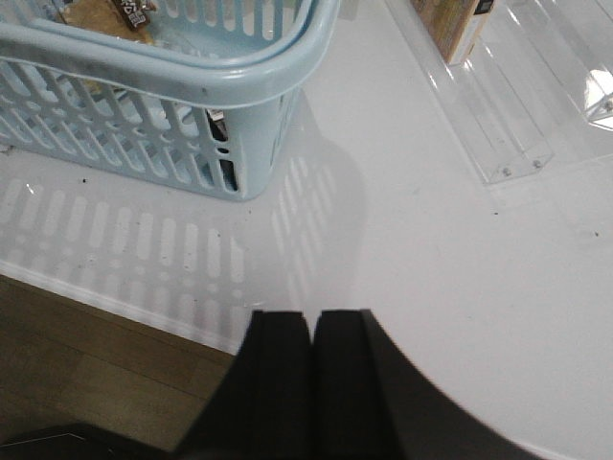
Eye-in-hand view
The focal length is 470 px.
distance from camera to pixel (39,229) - 384mm.
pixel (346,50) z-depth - 498mm.
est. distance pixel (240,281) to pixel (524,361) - 225mm.
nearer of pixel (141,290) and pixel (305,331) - Pixel (305,331).
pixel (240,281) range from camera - 376mm.
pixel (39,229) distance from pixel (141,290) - 101mm.
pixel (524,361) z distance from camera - 359mm.
